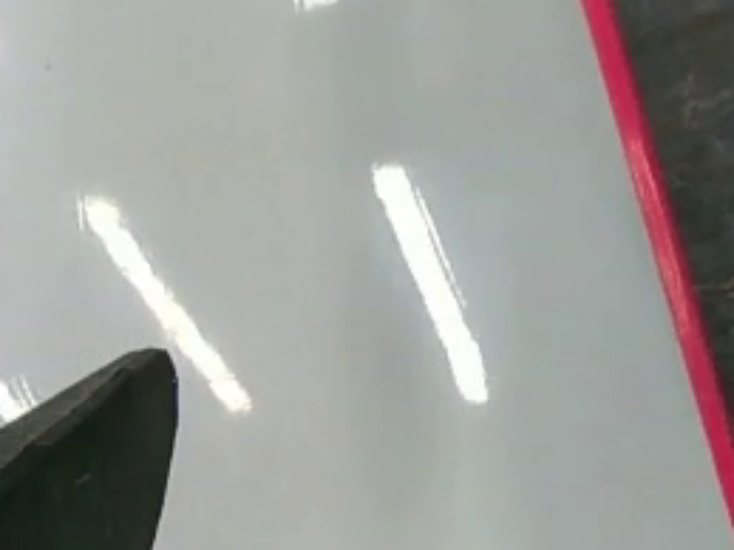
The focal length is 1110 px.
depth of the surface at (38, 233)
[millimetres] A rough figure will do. 290 mm.
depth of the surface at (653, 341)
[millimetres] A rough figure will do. 246 mm.
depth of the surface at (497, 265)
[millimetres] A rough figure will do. 252 mm.
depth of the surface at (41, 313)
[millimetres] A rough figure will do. 298 mm.
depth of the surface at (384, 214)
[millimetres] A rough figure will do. 257 mm.
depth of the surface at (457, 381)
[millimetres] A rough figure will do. 265 mm.
